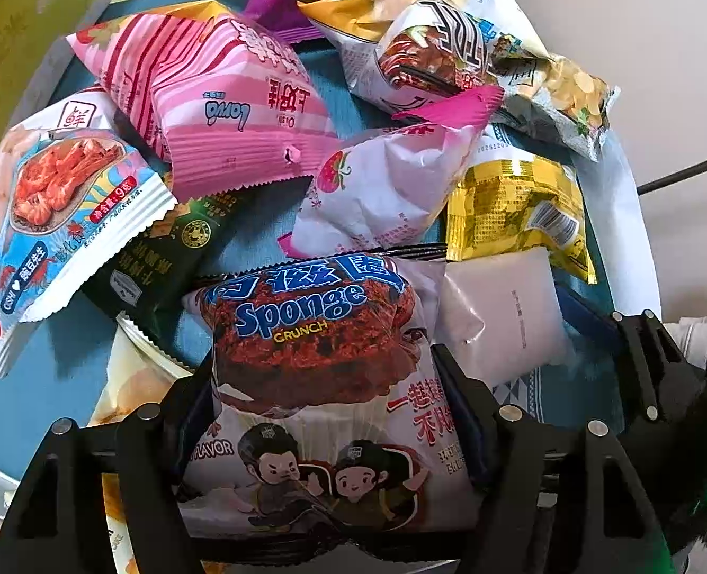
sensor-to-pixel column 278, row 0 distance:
12.9 centimetres
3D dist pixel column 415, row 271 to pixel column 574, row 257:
10.3 centimetres
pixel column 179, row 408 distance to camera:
7.3 centimetres
